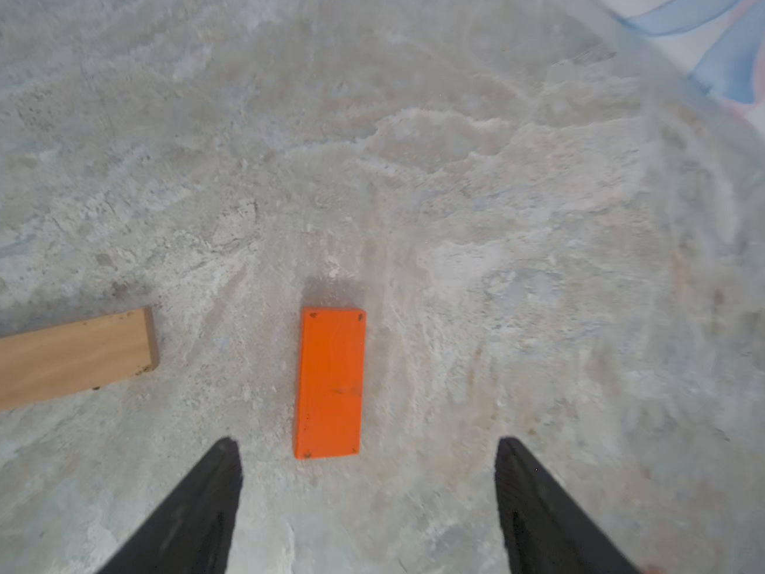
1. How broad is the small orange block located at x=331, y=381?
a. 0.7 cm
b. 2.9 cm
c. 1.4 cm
b
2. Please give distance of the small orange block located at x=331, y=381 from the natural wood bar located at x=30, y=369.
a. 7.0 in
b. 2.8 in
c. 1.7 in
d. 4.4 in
d
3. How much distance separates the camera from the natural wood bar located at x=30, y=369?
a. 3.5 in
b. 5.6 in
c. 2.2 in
b
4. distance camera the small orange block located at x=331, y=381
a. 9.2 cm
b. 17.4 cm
b
